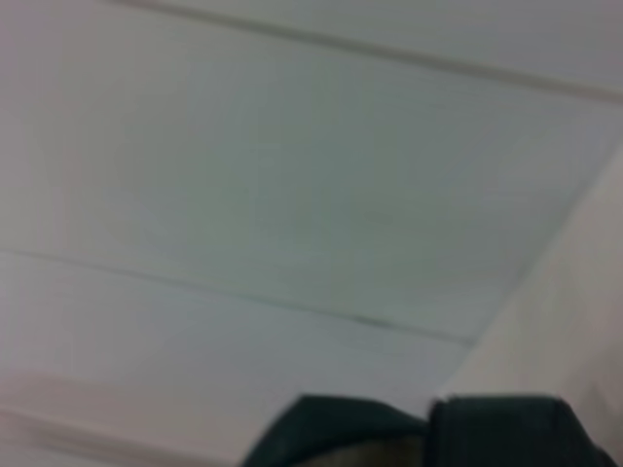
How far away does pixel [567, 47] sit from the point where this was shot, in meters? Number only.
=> 0.399
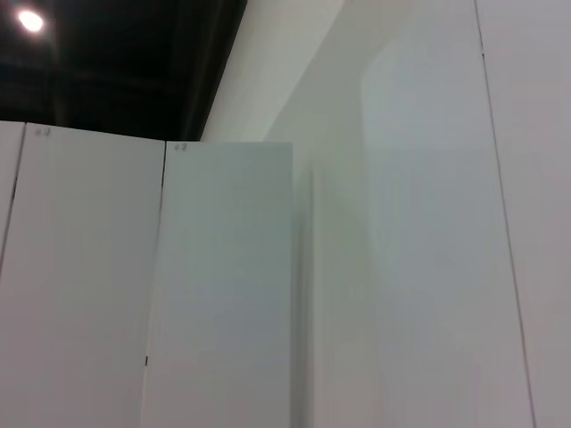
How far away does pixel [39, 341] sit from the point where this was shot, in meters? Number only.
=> 1.177
